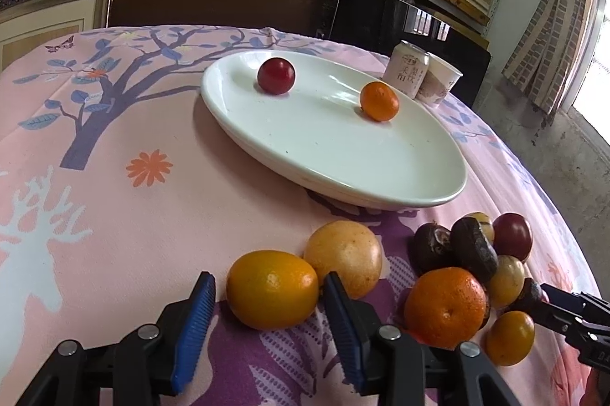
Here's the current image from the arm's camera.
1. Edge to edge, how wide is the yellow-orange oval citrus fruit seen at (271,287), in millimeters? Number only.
38
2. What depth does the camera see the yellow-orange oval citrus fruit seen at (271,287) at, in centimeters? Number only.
10.4
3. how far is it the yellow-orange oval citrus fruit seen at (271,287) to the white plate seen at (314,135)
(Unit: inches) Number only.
6.5
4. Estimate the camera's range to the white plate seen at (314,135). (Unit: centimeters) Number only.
23.5
